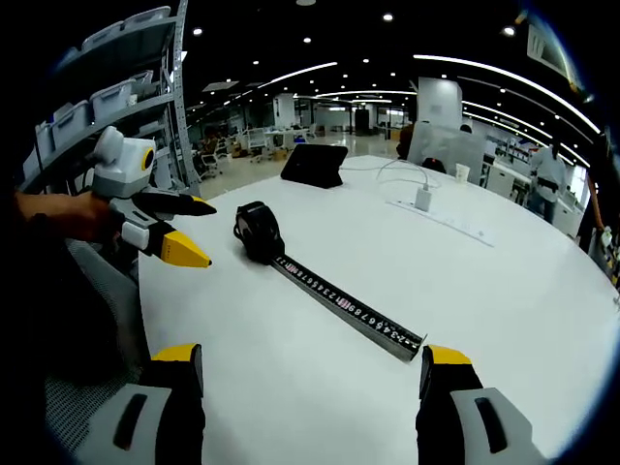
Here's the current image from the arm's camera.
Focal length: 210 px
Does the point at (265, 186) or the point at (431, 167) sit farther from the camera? the point at (431, 167)
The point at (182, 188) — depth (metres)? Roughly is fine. 0.95 m
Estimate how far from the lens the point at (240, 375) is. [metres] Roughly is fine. 0.17 m
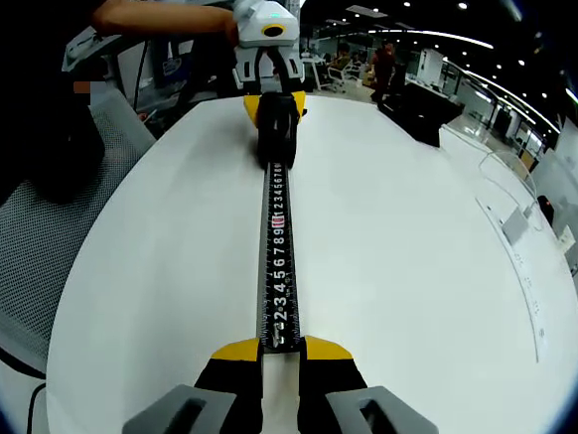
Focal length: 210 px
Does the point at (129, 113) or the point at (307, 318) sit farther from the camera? the point at (129, 113)
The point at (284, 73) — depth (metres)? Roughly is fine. 0.25 m
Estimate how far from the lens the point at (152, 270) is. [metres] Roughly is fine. 0.15 m
